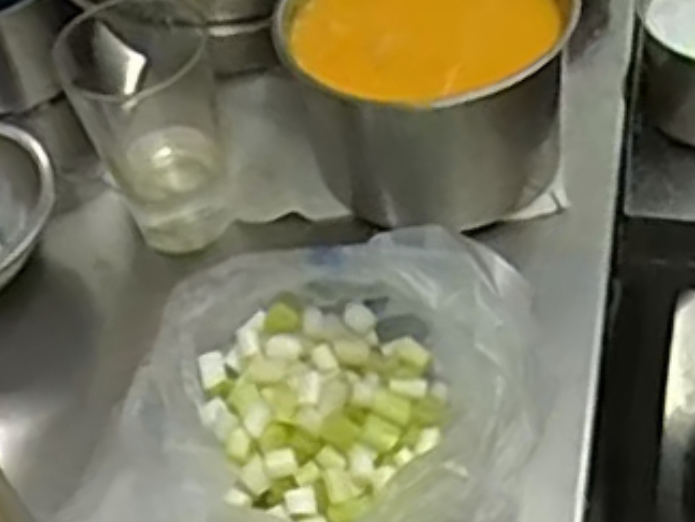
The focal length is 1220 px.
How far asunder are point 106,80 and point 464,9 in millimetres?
282

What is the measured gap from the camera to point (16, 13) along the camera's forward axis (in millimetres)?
851

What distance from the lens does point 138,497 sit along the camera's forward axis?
0.543 m

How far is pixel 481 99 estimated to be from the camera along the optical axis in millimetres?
706

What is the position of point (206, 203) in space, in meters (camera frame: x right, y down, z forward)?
(-0.089, -0.037, 0.781)

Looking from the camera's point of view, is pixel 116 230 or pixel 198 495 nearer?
pixel 198 495

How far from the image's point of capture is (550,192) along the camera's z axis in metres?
0.752

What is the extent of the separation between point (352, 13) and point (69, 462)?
317mm

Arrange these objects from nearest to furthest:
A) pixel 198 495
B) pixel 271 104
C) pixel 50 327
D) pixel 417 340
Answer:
1. pixel 198 495
2. pixel 417 340
3. pixel 50 327
4. pixel 271 104

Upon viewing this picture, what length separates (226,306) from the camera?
67.9cm

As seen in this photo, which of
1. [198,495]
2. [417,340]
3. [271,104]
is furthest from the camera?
[271,104]

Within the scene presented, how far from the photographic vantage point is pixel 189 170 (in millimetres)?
766

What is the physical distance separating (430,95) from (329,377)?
183 mm

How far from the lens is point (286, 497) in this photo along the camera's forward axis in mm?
612

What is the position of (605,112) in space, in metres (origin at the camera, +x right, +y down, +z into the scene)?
(0.169, -0.096, 0.787)

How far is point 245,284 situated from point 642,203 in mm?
286

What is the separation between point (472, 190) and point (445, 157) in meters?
0.032

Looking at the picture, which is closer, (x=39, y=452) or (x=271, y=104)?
(x=39, y=452)

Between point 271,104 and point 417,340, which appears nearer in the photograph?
point 417,340

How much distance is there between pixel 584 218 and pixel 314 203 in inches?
6.63

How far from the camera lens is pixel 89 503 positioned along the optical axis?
0.553 meters

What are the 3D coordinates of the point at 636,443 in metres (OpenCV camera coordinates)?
(0.246, 0.155, 1.035)

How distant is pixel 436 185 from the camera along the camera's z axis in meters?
0.756
